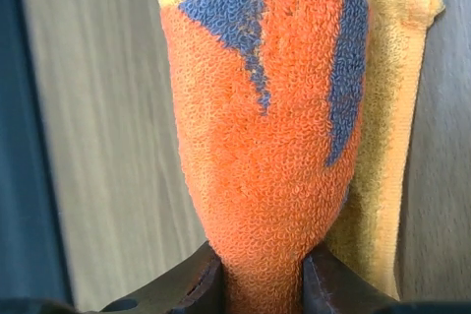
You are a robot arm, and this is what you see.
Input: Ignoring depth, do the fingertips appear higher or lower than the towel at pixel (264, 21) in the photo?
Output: lower
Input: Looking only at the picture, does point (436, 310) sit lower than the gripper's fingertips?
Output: yes
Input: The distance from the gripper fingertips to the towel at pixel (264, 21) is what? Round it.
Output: 0.08 m
